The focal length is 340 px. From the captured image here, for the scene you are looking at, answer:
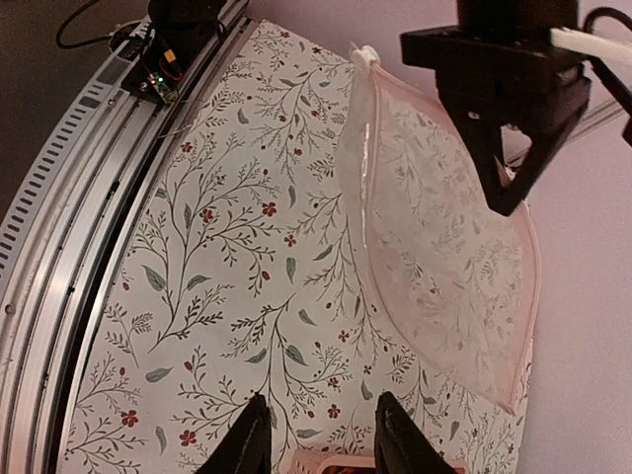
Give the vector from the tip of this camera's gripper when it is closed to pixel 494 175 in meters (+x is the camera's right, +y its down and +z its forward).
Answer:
(0.094, -0.084, 0.069)

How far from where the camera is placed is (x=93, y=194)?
0.316 meters

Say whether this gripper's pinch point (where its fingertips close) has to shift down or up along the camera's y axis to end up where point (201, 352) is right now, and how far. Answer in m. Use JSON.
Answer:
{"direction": "down", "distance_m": 0.069}

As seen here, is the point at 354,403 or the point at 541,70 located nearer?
the point at 541,70

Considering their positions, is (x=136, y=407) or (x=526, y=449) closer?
(x=136, y=407)

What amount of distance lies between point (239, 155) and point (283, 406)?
305mm

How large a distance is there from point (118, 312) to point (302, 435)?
24.1 cm

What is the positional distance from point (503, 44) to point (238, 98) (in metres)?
0.410

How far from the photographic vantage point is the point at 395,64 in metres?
0.599

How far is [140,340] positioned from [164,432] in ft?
0.322

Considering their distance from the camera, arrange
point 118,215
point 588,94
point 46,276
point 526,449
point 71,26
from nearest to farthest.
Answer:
point 588,94
point 46,276
point 118,215
point 71,26
point 526,449

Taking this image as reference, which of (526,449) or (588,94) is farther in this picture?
(526,449)

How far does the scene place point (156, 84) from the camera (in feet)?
1.215

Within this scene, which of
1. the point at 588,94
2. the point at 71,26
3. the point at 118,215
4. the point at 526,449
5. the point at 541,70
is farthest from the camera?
the point at 526,449

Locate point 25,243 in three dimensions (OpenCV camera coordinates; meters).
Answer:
(-0.312, 0.009, 0.265)

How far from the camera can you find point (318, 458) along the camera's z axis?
27.7 centimetres

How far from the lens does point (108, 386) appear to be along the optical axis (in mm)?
267

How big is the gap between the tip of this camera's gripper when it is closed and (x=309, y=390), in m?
0.290

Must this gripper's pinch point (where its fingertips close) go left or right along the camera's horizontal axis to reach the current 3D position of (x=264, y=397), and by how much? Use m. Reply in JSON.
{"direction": "left", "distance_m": 0.059}

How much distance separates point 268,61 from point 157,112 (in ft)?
0.663

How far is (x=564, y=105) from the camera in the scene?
9.2 cm

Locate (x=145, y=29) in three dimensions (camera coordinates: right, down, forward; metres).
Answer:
(-0.268, -0.320, 0.409)

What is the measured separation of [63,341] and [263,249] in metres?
0.247

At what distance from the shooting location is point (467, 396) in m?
0.447

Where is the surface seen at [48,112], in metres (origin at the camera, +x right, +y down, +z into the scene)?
(-0.340, -0.155, 0.311)

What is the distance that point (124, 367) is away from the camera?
28.1 centimetres

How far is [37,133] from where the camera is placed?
0.298 meters
